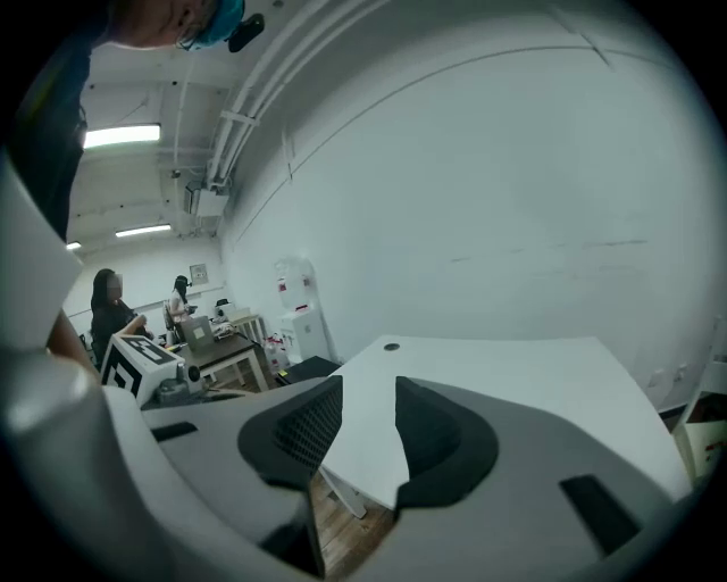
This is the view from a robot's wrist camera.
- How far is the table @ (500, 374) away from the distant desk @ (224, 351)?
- 56.8 inches
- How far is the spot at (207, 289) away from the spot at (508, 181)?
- 233.1 inches
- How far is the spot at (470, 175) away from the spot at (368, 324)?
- 40.9 inches
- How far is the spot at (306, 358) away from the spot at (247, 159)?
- 119.0 inches
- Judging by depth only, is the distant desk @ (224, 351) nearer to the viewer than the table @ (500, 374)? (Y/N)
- N
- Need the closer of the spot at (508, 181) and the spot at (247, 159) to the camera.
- the spot at (508, 181)
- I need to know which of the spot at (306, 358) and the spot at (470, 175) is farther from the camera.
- the spot at (306, 358)
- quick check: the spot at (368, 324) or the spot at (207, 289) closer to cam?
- the spot at (368, 324)
